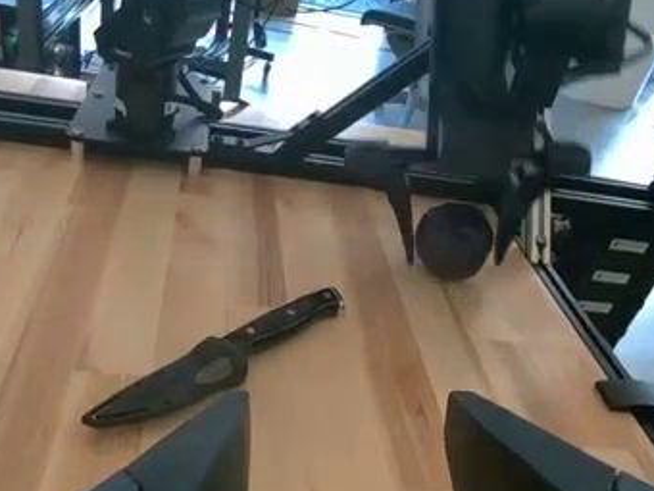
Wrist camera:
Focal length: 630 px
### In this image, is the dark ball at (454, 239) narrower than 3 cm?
no

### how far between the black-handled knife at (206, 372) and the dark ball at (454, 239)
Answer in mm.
about 246 mm

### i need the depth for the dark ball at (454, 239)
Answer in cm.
about 50.8 cm

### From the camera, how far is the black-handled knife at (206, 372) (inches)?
about 14.6 in

